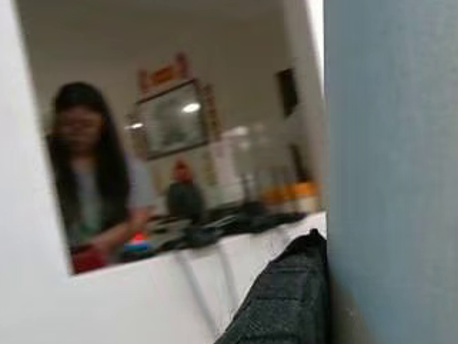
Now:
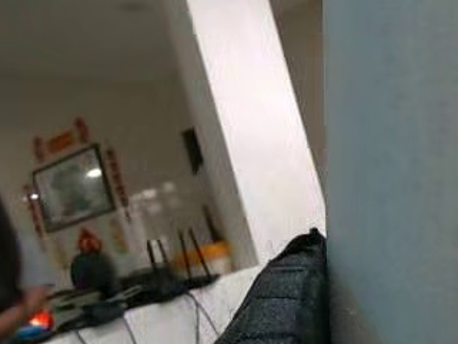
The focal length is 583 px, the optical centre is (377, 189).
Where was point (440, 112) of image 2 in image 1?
moved
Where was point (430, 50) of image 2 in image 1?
moved
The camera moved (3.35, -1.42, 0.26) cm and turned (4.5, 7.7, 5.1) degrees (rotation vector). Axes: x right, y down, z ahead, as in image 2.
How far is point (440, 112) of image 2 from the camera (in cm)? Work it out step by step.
In image 1: it moved, so can't triangulate
Estimated depth: about 8.3 cm
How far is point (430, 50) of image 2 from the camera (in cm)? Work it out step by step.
In image 1: it moved, so can't triangulate
Estimated depth: about 8.4 cm
